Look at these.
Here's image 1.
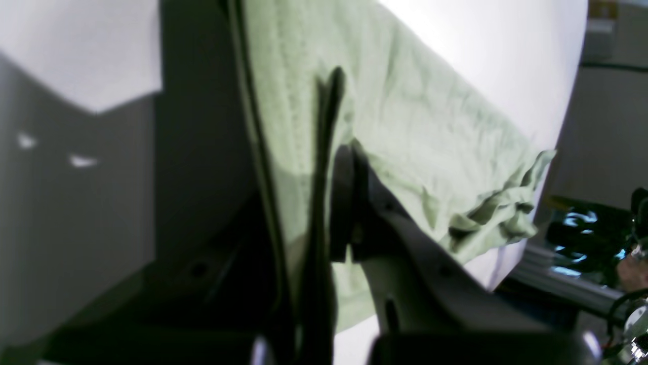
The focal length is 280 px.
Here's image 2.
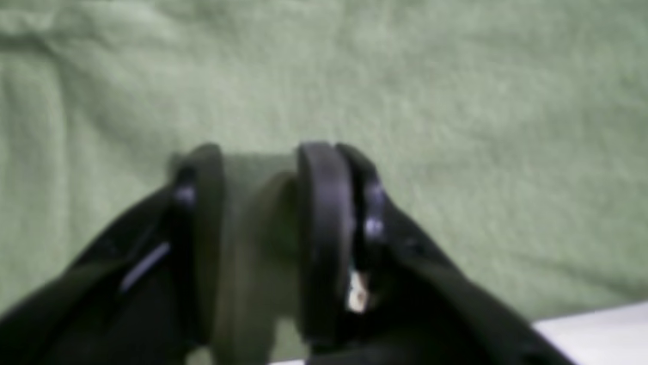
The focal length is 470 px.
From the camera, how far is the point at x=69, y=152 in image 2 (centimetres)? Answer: 13.5 cm.
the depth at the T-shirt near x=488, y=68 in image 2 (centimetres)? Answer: 14.4 cm.
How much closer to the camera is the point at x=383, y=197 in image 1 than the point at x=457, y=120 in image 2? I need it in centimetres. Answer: 4.7 cm.
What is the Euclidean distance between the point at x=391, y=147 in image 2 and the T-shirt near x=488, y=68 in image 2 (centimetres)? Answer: 3.8 cm.
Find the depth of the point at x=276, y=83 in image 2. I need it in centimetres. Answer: 14.4 cm.
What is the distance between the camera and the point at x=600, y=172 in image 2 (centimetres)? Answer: 13.5 cm.
